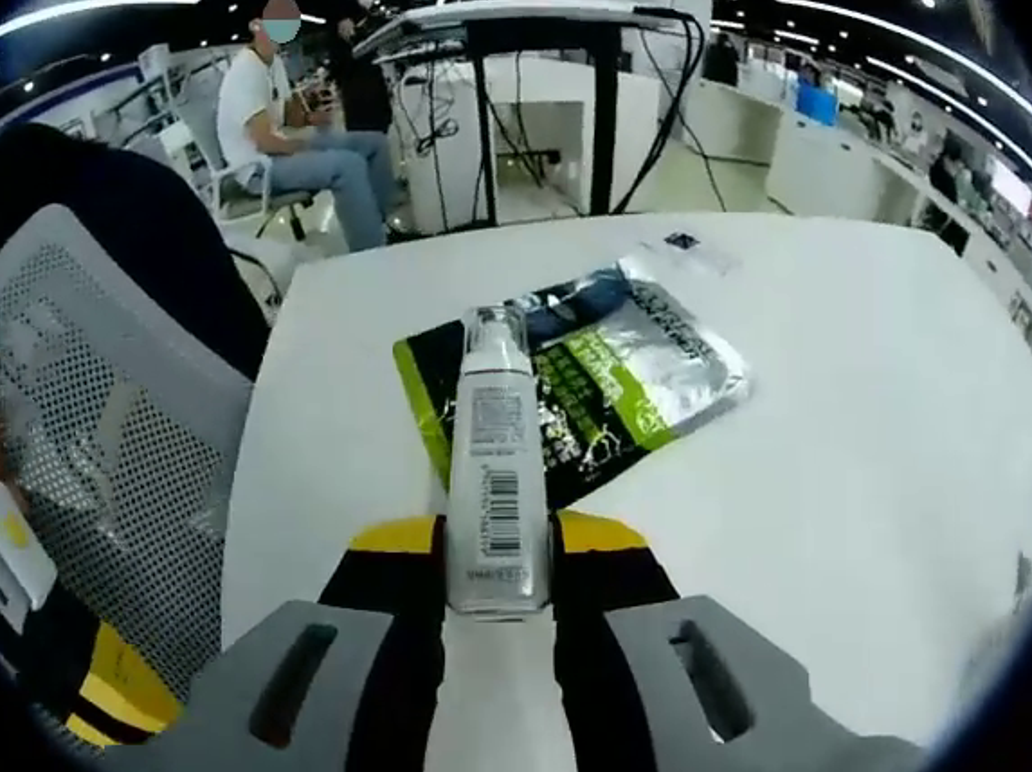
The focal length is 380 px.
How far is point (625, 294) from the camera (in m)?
0.210
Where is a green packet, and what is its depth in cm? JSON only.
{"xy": [631, 375], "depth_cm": 16.8}
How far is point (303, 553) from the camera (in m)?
0.120
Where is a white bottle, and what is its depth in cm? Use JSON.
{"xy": [496, 517], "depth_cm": 10.0}
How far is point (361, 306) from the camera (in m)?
0.223
